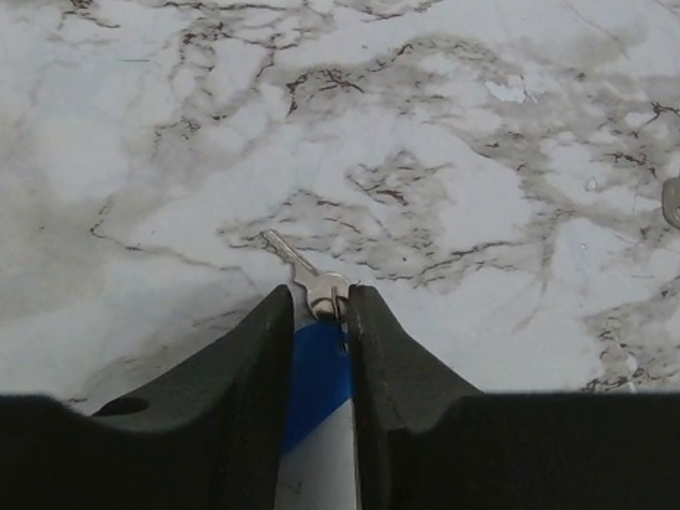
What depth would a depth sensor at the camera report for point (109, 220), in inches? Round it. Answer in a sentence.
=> The depth is 6 in.
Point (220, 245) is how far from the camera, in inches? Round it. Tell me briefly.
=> Close to 6 in.
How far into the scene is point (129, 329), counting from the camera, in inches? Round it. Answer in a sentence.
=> Its depth is about 6 in.
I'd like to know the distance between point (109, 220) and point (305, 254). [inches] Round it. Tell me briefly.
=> About 2 in.
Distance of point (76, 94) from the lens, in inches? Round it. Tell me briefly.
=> About 6 in.
